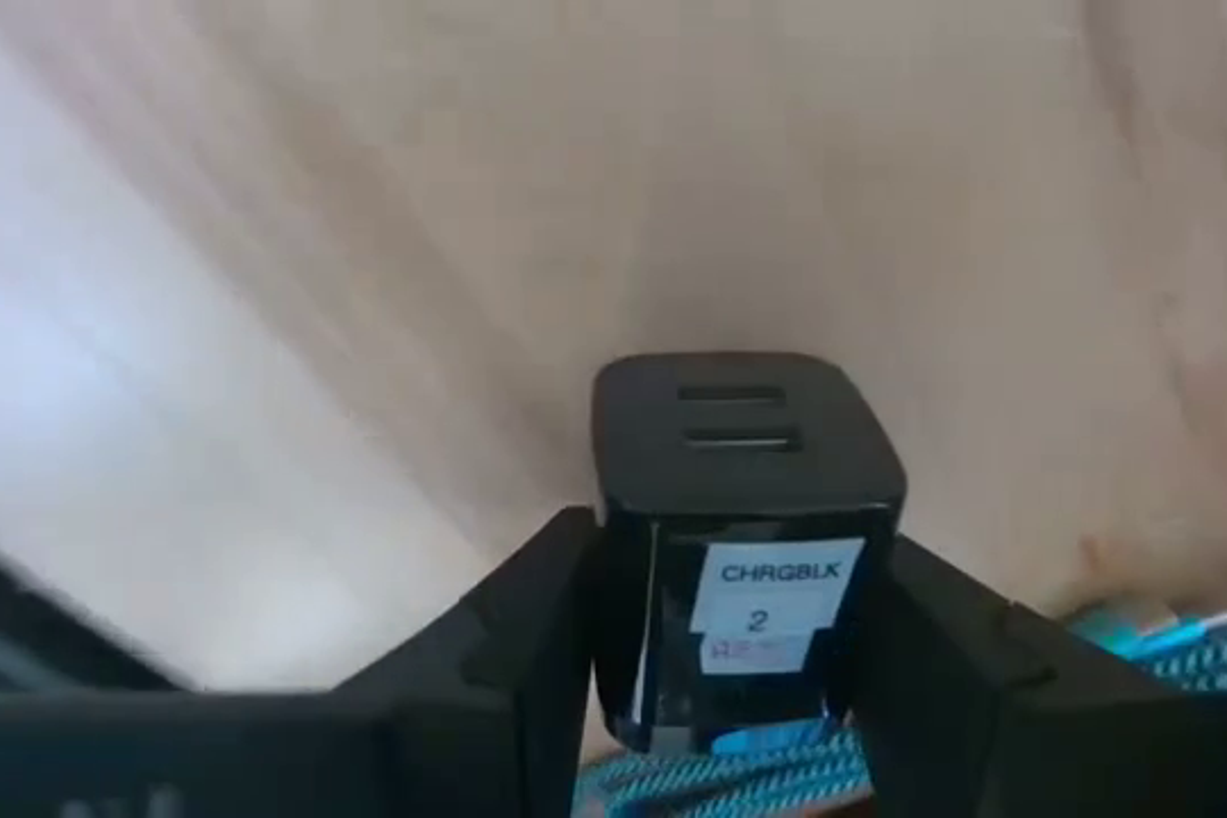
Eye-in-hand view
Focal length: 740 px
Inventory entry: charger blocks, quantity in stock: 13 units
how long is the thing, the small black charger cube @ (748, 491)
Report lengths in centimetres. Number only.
4.5

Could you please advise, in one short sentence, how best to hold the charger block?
Please grip it gently by its opposite sides, keeping its ports clear.

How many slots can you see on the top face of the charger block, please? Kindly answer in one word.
Two

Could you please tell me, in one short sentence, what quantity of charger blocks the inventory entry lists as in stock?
The entry lists 13 units in stock.

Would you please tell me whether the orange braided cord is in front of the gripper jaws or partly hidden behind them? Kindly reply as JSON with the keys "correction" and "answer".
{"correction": "The braided cord is blue, not orange.", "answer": "It is partly hidden behind the jaws."}

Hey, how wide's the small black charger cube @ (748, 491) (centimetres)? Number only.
3.0

